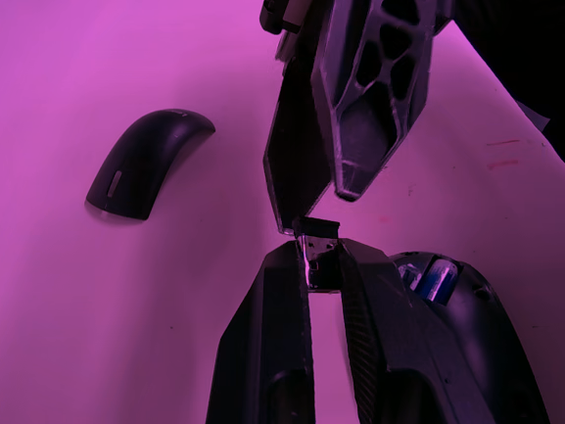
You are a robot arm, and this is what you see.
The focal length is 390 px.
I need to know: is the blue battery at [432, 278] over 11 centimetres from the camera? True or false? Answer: True.
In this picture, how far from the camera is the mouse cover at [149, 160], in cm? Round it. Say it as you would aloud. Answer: Twenty-seven centimetres.
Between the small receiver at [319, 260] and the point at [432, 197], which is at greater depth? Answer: The point at [432, 197].
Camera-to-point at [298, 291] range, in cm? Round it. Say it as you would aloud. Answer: Seven centimetres.
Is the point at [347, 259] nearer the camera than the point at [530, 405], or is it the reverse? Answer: The point at [347, 259].
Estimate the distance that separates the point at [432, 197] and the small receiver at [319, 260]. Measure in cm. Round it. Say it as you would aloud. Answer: Seventeen centimetres.
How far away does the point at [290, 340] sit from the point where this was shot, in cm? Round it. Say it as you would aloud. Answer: Six centimetres.
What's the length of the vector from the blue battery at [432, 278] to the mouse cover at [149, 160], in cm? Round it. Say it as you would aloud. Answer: Twenty centimetres.
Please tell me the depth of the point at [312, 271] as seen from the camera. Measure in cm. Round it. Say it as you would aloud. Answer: Nine centimetres.
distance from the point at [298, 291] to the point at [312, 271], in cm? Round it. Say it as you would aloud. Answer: Two centimetres.
